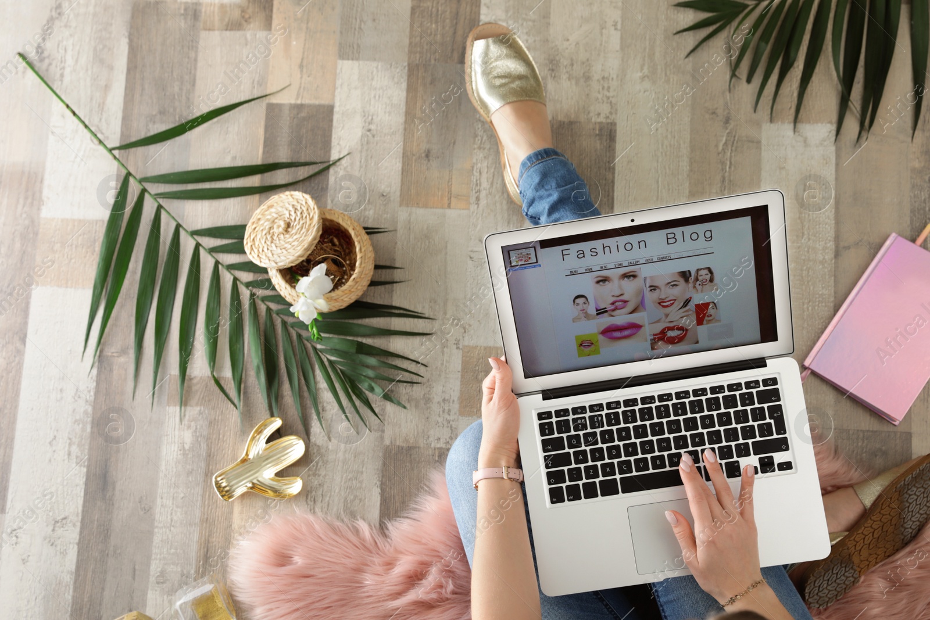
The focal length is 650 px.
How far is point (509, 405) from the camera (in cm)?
70.3
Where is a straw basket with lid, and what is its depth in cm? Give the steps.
Pixel: (310, 246)
Endpoints: (252, 218), (370, 278)
Apparent size = √((370 - 252)² + (278 - 218)²) = 132 px
True size ≈ 16.8 cm
Distance = focal length · true size / apparent size = 650 · 16.8 / 132 = 82.7 cm
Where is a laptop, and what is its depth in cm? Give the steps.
Pixel: (655, 382)
Endpoints: (649, 209), (658, 580)
Apparent size = √((658 - 649)² + (580 - 209)²) = 371 px
True size ≈ 39.6 cm
Distance = focal length · true size / apparent size = 650 · 39.6 / 371 = 69.4 cm
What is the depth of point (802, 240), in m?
0.910
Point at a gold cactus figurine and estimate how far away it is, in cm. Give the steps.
Pixel: (263, 466)
Endpoints: (221, 497), (300, 438)
Apparent size = √((300 - 221)² + (497 - 438)²) = 99 px
True size ≈ 13.6 cm
Distance = focal length · true size / apparent size = 650 · 13.6 / 99 = 89.3 cm
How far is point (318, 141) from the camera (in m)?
0.947
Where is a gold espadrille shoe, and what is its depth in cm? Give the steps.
Pixel: (500, 79)
Endpoints: (491, 23), (517, 204)
Apparent size = √((517 - 491)² + (204 - 23)²) = 183 px
True size ≈ 25.5 cm
Distance = focal length · true size / apparent size = 650 · 25.5 / 183 = 90.6 cm
